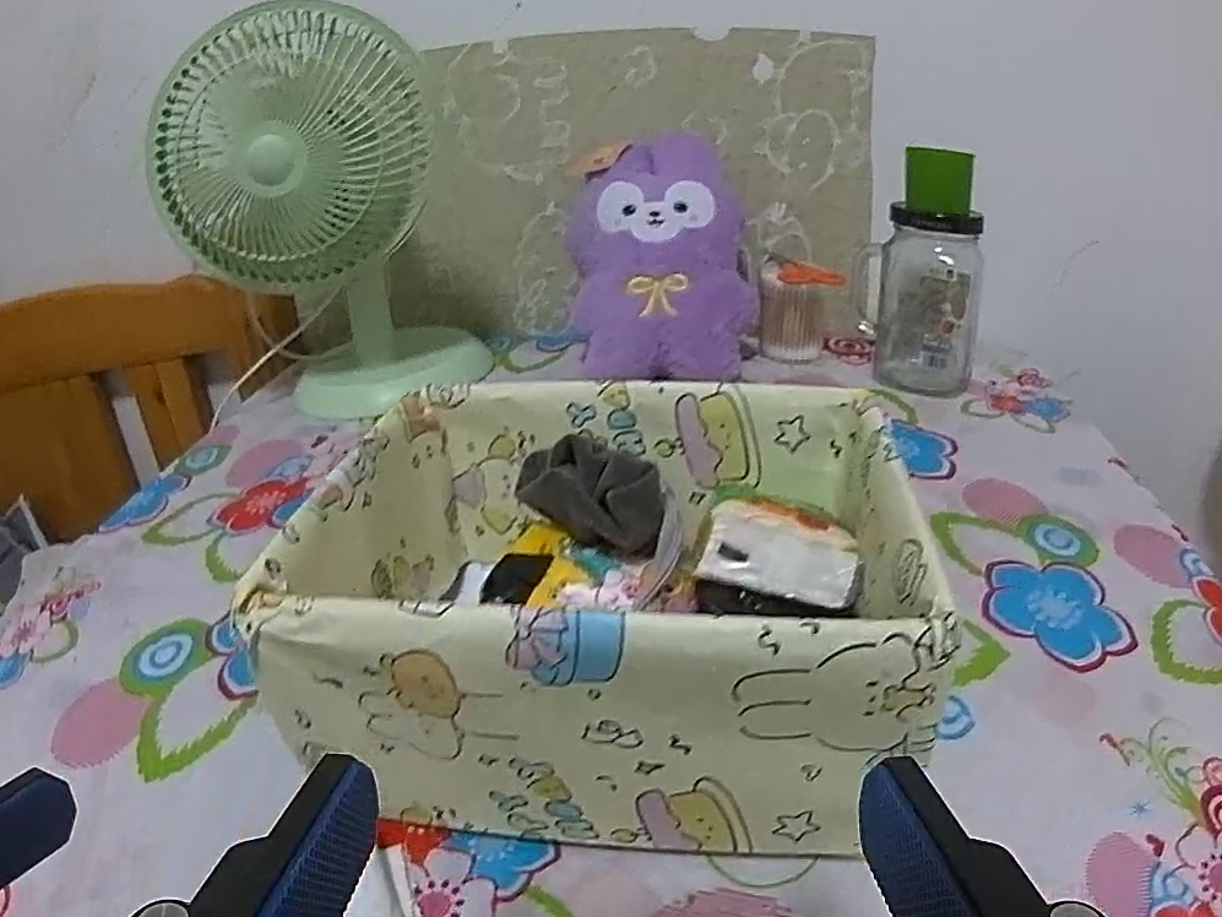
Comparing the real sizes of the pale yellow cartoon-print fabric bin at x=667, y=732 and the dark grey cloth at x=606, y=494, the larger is the pale yellow cartoon-print fabric bin.
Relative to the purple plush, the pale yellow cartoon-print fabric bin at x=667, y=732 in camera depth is closer.
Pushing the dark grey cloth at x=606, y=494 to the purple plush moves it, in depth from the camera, farther
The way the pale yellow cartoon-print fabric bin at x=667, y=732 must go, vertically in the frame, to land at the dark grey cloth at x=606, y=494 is up.
